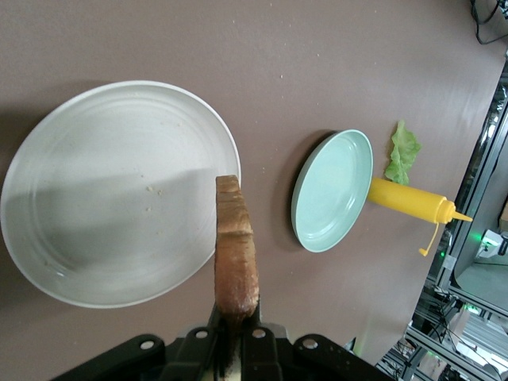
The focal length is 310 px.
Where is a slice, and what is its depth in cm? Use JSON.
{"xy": [236, 259], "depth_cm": 12.9}
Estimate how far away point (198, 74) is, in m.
0.289
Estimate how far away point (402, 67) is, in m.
0.561
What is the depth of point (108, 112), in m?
0.235
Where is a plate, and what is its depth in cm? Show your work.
Location: (71, 262)
Edges: (74, 305), (160, 82)
Size in the image = sqrt((160 - 74)**2 + (305 - 82)**2) = 239 px
True size ~ 19.4 cm
Distance = focal length * true size / size in the image = 310 * 19.4 / 239 = 25.2 cm
